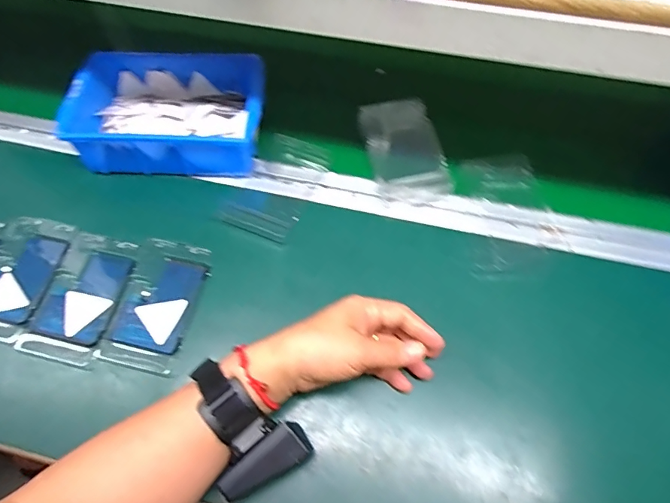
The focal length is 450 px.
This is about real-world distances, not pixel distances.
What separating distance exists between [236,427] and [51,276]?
0.25 meters

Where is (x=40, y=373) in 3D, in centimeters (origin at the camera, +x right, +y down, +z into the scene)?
(-26.4, 10.9, 39.8)

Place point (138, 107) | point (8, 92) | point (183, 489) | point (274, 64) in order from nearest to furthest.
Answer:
point (183, 489)
point (138, 107)
point (8, 92)
point (274, 64)

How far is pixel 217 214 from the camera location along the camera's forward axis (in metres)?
0.47

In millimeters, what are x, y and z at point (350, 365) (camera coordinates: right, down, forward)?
(11, 85, 337)

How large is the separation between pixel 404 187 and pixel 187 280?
0.24 meters

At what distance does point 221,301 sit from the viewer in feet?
1.43

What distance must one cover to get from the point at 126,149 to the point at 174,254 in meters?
0.12

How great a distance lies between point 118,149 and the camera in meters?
0.46

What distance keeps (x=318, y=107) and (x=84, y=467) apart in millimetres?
640

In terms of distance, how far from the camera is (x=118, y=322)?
0.41 m

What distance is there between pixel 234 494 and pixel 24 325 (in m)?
0.26

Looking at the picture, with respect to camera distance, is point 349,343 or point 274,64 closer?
point 349,343

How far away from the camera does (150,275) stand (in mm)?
436

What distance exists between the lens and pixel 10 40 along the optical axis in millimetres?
600

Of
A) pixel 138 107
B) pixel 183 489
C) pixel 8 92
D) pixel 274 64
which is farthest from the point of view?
pixel 274 64

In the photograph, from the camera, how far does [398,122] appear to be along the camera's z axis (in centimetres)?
50.7

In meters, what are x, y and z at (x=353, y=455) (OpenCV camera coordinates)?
(0.014, 0.170, 0.377)

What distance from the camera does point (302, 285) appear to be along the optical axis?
17.94 inches

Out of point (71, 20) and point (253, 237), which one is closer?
point (253, 237)

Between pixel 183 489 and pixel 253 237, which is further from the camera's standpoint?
pixel 253 237

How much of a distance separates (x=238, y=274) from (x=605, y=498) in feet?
1.36

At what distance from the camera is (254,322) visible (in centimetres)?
44.1
